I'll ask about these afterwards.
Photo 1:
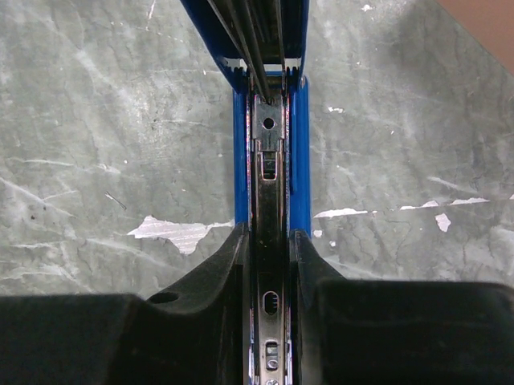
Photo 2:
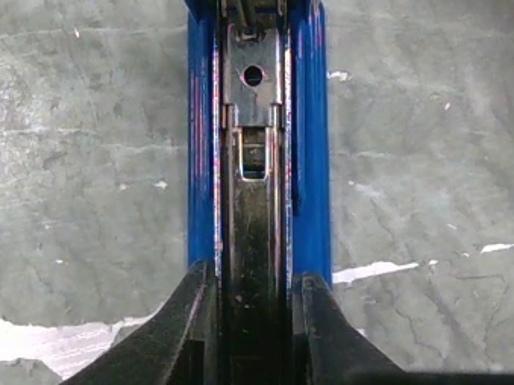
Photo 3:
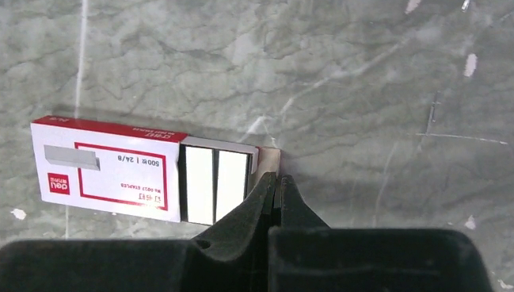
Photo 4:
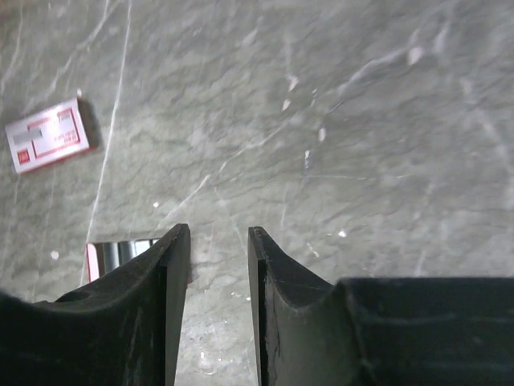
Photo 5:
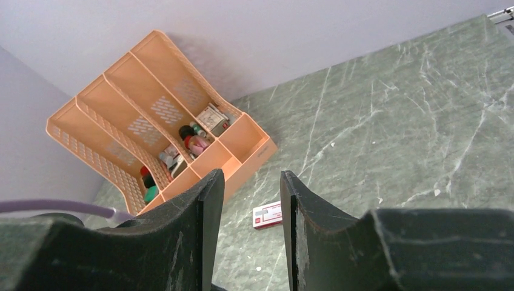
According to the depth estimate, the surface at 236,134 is 0.572 meters from the camera.
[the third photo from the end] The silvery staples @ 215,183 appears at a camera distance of 0.153 meters.
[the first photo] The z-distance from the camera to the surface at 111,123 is 0.171 meters.
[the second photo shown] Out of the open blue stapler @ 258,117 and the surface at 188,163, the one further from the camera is the surface at 188,163.
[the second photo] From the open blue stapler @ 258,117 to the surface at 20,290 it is 0.078 meters.
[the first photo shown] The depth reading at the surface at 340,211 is 0.164 meters.
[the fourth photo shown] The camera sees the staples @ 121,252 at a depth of 0.257 meters.
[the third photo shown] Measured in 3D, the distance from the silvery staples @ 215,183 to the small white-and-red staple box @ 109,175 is 0.048 meters.
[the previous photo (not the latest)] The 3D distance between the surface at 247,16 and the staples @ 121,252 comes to 0.194 meters.
